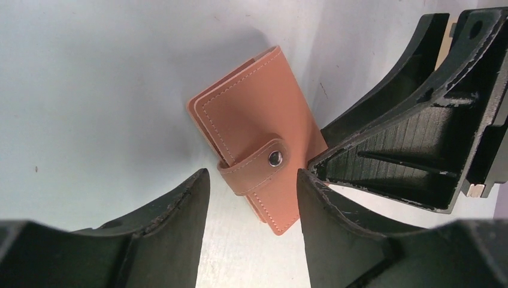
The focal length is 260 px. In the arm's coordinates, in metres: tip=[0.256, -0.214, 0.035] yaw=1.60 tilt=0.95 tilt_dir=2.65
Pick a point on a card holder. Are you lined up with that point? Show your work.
Card holder: at (251, 114)
Going straight down, the gripper lands at: (251, 175)
Error right in the picture ≈ 0.001 m
Error up in the picture ≈ 0.035 m
Picture right, in the arm's axes = (cos(yaw), sin(yaw)) = (cos(1.60), sin(1.60)) = (-0.029, 1.000)
Picture up, in the arm's axes = (-sin(yaw), cos(yaw)) = (-1.000, -0.029)
Move = error right · picture right + error up · picture up = 0.001 · (-0.029, 1.000) + 0.035 · (-1.000, -0.029) = (-0.035, 0.000) m
Goal = tip + move = (0.256, -0.214) + (-0.035, 0.000) = (0.221, -0.214) m
Length of the move = √((-0.035)² + 0.000²) = 0.035 m
Lined up (within 0.02 m)? 0.035 ≥ 0.02, so no
